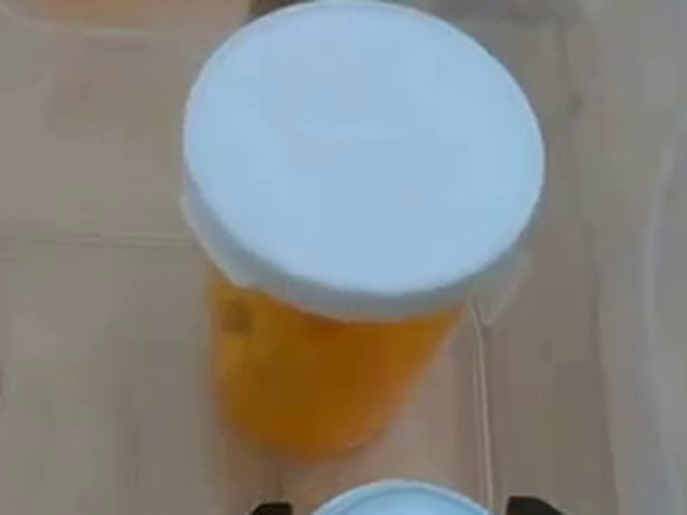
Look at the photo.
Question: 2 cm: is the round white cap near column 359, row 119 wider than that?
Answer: Yes.

